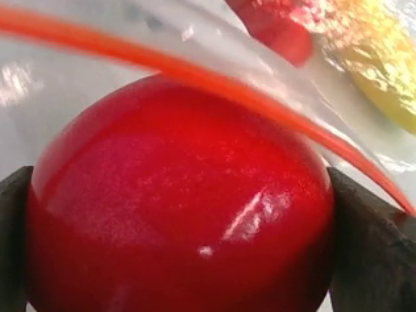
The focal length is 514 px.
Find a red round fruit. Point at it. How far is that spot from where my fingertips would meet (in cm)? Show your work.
Where the fingertips would meet: at (180, 183), depth ~ 14.9 cm
Red round fruit: at (179, 228), depth ~ 9.9 cm
Ahead = object depth - fingertip depth = 9.9 - 14.9 = -5.0 cm
Right of the fingertips ~ 0.1 cm
Down from the fingertips ~ 0.2 cm
Straight-line distance = sqrt(ahead**2 + right**2 + down**2) = sqrt((-5.0)**2 + 0.1**2 + 0.2**2) = 5.0 cm
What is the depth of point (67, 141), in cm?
11.4
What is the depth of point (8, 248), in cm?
11.7
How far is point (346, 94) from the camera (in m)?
0.260
